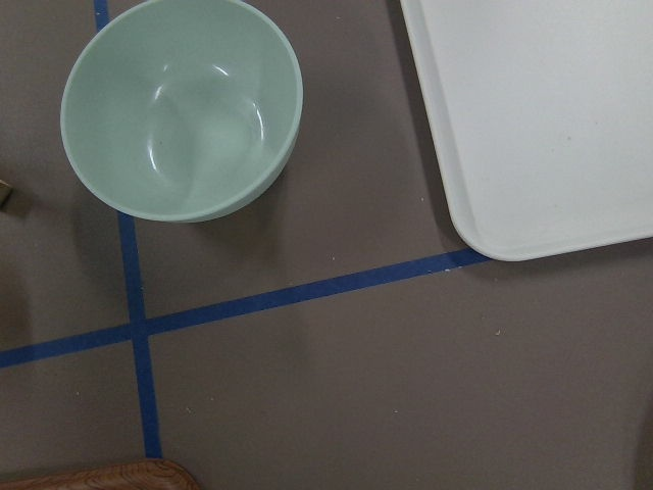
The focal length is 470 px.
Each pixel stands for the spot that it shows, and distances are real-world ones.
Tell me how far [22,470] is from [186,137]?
224 mm

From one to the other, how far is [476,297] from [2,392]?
0.967 ft

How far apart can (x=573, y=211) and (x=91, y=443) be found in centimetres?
31.6

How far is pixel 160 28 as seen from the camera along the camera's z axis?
0.28m

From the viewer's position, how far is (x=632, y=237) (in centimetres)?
26.2

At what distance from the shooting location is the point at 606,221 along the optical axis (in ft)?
0.90

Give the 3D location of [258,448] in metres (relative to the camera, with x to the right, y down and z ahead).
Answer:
(-0.039, 0.116, 0.271)

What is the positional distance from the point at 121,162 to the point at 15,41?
6.11 inches

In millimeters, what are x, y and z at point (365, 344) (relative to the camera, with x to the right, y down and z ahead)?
(23, 57, 277)

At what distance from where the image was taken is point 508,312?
0.895ft

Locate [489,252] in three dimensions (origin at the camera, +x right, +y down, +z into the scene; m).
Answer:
(0.092, 0.003, 0.267)

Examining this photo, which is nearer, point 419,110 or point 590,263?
point 590,263

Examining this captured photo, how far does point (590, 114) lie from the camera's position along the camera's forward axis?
28.8 cm

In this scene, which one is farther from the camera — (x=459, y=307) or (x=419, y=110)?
(x=419, y=110)

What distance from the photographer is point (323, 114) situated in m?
0.31

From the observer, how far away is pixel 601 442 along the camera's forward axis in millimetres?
255

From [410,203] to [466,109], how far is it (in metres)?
0.07

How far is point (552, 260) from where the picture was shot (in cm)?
27.6

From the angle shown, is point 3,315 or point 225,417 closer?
point 225,417

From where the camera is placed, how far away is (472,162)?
0.947 feet

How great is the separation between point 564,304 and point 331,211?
14.6 cm
